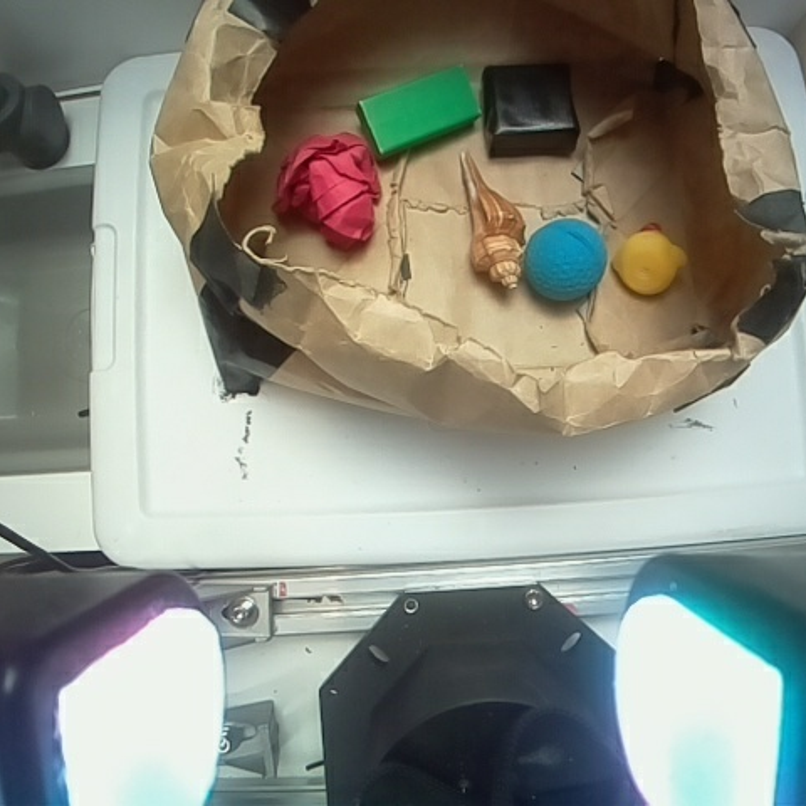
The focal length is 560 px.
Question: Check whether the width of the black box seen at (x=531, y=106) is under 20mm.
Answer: no

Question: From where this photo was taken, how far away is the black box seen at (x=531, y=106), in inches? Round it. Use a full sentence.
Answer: The distance from the camera to the black box seen at (x=531, y=106) is 11in.

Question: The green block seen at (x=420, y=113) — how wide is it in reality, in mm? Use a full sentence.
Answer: The estimated width of the green block seen at (x=420, y=113) is 34mm.

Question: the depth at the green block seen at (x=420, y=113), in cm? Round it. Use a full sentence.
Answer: In camera coordinates, the green block seen at (x=420, y=113) has a depth of 29cm.

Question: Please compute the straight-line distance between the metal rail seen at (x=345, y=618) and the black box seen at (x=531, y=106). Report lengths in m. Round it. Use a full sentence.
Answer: The estimated distance from the black box seen at (x=531, y=106) to the metal rail seen at (x=345, y=618) is 0.28m.

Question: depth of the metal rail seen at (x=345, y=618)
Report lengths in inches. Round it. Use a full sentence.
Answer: The camera sees the metal rail seen at (x=345, y=618) at a depth of 11in.

